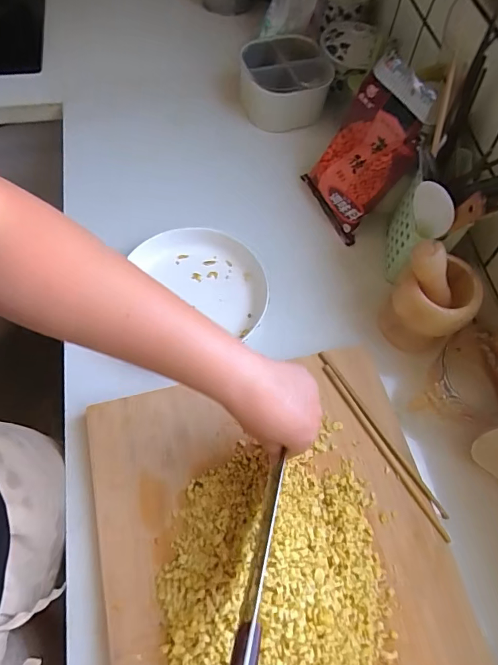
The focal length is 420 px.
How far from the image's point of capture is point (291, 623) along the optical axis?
15.88 inches

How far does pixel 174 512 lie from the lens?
46.6 centimetres

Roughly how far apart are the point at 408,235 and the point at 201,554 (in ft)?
1.519

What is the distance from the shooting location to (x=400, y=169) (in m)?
0.559

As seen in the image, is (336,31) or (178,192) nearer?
(336,31)

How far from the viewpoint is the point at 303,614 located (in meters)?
0.406

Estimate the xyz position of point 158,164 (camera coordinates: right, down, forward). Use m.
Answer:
(-0.179, -0.332, 0.839)

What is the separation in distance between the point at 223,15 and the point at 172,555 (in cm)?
99.1

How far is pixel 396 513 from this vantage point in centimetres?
47.2

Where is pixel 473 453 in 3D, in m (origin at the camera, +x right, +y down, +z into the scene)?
(0.267, 0.144, 0.502)

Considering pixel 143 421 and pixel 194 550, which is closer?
pixel 194 550

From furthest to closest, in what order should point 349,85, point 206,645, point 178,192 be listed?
1. point 178,192
2. point 349,85
3. point 206,645

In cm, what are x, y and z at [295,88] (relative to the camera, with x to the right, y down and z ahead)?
(7.3, -38.3, 66.4)

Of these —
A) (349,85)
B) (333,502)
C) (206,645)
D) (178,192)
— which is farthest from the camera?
(178,192)

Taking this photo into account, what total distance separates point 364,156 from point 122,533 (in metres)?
0.582

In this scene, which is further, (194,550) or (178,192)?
(178,192)

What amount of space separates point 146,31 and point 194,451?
1.017 metres

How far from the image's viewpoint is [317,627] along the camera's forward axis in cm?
40.5

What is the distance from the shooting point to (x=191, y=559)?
1.427ft

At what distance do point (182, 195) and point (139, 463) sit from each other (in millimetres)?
572

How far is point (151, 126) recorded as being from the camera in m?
0.788

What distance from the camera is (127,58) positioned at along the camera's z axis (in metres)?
1.071

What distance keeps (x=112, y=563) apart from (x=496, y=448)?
0.447 metres
